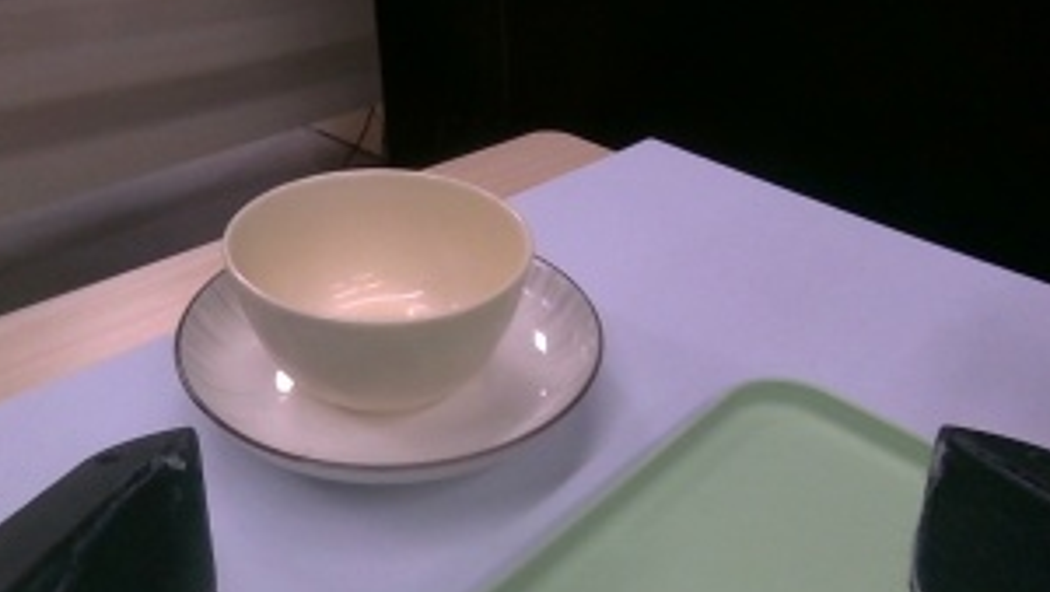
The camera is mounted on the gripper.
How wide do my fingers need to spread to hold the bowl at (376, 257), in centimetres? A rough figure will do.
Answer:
roughly 10 cm
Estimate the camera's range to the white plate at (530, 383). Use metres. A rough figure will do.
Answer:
The depth is 0.34 m.
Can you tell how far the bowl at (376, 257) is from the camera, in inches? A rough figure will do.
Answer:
About 14 in.
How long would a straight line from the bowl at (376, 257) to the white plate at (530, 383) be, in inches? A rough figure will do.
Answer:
About 4 in, straight-line.
